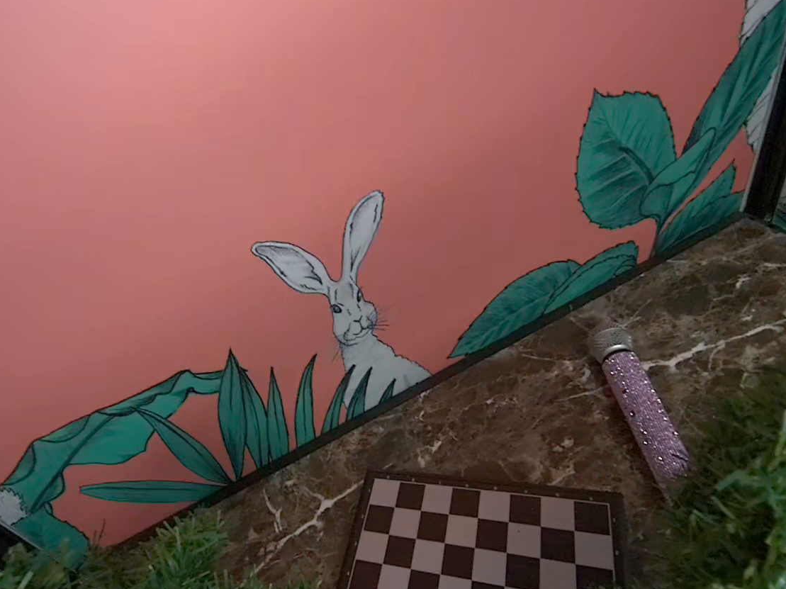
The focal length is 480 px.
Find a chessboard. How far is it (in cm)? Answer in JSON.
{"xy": [495, 555], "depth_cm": 49.5}
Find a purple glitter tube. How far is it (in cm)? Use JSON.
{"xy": [613, 348], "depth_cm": 60.1}
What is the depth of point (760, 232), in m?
0.703
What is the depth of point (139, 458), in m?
0.644
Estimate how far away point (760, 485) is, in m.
0.183
